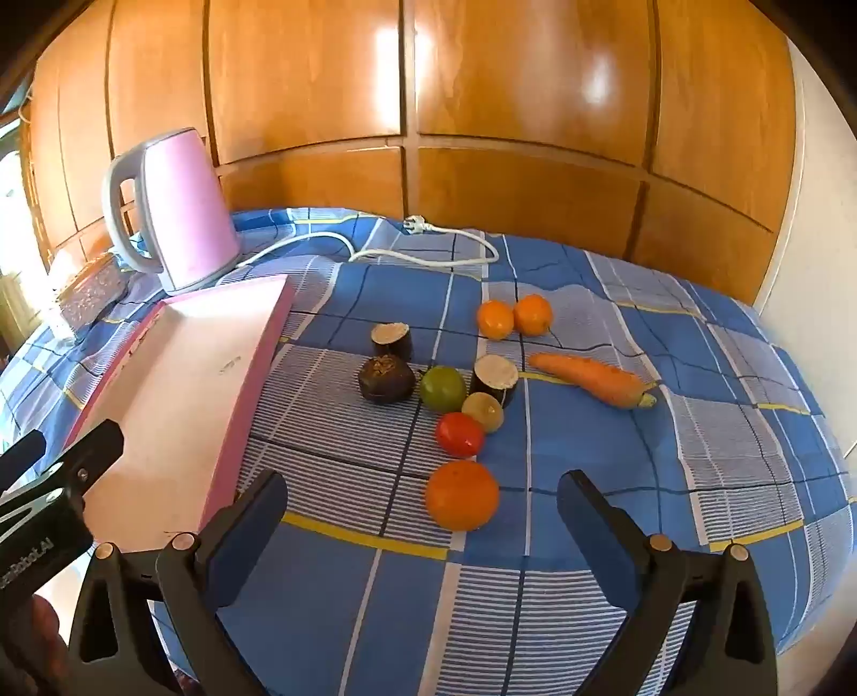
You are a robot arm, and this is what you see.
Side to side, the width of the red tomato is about 3 cm.
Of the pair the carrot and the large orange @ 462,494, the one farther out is the carrot.
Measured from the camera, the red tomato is 20 cm away.
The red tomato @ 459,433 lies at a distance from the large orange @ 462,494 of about 5 cm.
